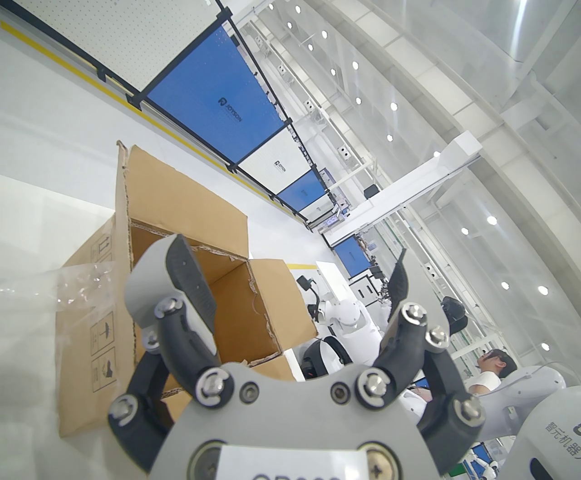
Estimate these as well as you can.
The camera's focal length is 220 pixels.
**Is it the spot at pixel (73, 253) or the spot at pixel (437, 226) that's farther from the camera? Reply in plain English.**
Of the two, the spot at pixel (73, 253) and the spot at pixel (437, 226), the farther is the spot at pixel (437, 226).

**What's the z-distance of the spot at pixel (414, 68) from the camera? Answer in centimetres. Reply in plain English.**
In this image, the depth of the spot at pixel (414, 68) is roughly 702 cm.

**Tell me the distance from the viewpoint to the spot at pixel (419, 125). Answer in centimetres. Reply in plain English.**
The camera sees the spot at pixel (419, 125) at a depth of 767 cm.

